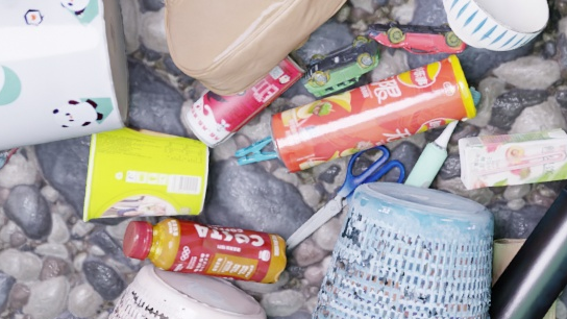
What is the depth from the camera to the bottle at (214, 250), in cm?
105.1
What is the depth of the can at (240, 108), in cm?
103.0
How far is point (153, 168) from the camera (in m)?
0.971
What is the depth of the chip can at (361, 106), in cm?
103.4
